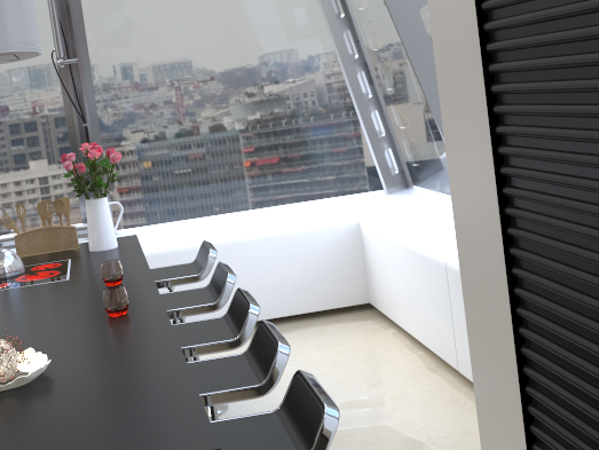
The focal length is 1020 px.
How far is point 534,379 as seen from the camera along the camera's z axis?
1.57 m

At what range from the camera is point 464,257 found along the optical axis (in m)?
1.82

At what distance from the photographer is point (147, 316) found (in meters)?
3.71

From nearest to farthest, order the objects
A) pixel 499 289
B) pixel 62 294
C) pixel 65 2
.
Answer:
1. pixel 499 289
2. pixel 62 294
3. pixel 65 2

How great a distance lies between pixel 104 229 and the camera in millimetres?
5468

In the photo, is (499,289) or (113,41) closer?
(499,289)

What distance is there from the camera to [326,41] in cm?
698

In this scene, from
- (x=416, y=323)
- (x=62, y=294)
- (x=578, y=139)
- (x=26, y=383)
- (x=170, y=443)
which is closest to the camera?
(x=578, y=139)

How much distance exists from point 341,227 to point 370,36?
129cm

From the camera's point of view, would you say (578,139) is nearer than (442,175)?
Yes

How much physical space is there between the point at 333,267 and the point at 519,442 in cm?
527

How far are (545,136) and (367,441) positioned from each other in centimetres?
342

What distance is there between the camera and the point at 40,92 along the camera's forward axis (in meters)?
6.64

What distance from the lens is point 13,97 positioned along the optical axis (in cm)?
662

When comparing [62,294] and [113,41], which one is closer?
[62,294]

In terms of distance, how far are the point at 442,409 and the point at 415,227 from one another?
145cm

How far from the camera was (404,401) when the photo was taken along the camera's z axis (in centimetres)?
512

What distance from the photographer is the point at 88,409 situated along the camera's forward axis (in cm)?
267

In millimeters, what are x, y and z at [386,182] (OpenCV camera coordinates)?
(608, -302, 7277)

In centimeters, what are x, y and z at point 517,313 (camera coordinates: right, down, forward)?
(33, 13, 160)

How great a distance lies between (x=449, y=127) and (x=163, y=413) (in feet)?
3.87

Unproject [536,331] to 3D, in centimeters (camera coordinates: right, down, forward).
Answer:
(35, 16, 156)

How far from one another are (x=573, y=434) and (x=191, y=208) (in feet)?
19.3
